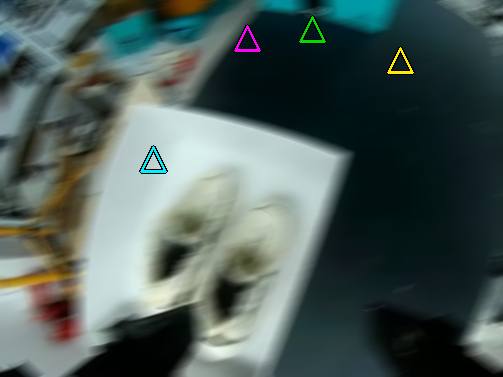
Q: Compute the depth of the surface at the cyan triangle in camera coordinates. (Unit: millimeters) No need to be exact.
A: ~387 mm.
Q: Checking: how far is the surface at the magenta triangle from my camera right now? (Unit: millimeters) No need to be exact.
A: ~447 mm.
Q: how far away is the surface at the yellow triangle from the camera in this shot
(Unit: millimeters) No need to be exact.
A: ~383 mm.
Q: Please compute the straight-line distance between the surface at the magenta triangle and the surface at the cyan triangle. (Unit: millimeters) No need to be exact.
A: ~322 mm.
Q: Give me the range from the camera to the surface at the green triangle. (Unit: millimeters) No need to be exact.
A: ~428 mm.
